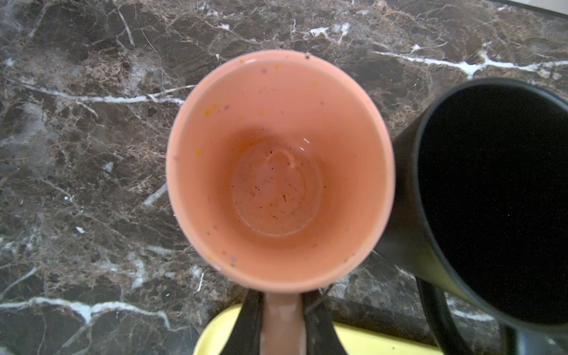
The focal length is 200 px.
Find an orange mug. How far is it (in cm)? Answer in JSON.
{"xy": [281, 159], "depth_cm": 13.9}
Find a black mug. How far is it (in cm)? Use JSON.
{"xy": [476, 232], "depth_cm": 12.5}
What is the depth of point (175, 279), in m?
0.153
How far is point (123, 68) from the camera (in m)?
0.187
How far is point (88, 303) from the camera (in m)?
0.147
